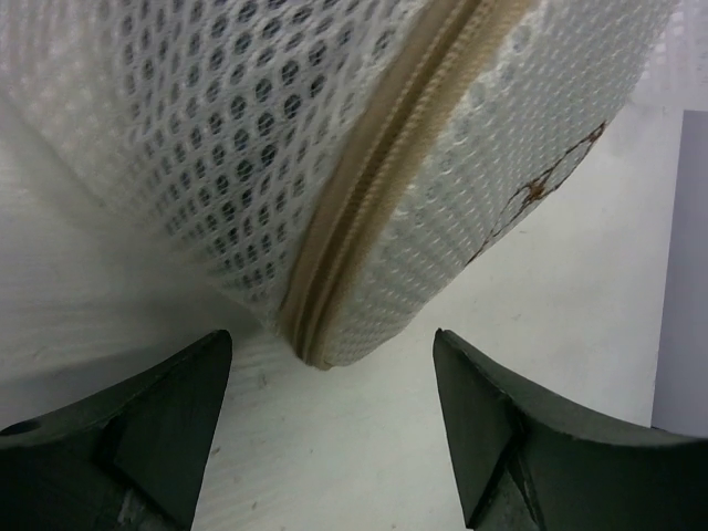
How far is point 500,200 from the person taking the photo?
0.311 feet

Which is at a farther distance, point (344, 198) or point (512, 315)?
point (512, 315)

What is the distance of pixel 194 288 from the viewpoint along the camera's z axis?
140mm

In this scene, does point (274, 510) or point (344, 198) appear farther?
point (274, 510)

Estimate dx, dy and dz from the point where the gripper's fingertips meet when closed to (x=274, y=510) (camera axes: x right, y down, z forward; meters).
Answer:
(-0.026, 0.072, 0.022)

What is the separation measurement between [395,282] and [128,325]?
0.297ft

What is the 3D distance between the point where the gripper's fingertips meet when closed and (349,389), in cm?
5.3

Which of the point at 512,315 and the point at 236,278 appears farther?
the point at 512,315

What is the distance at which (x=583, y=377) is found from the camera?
383 millimetres

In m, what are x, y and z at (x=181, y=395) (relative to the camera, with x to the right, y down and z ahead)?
(-0.044, 0.031, 0.105)

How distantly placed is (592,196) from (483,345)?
18.4cm

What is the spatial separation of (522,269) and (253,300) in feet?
0.805

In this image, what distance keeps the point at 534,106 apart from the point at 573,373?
351mm

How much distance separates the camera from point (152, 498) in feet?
0.293

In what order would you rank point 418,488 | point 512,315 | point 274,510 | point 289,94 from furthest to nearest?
point 512,315
point 418,488
point 274,510
point 289,94

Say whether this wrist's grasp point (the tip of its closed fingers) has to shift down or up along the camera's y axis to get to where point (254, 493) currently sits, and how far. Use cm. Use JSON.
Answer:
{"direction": "down", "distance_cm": 6.1}

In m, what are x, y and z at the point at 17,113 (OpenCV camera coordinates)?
(-0.085, -0.039, 0.106)

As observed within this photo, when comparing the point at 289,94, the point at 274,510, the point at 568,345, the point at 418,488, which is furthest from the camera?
the point at 568,345

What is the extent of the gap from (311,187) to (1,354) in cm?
10.1

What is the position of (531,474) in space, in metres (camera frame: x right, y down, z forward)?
(0.029, 0.035, 0.073)

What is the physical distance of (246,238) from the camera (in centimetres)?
7.1

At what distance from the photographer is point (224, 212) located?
7.1 cm

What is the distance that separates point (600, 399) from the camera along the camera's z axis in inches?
16.58

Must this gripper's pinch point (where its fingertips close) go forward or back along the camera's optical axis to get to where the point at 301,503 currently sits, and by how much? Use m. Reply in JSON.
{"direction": "forward", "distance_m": 0.031}

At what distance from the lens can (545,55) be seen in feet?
0.212

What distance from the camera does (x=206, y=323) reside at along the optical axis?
0.144 meters

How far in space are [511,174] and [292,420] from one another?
0.130 m
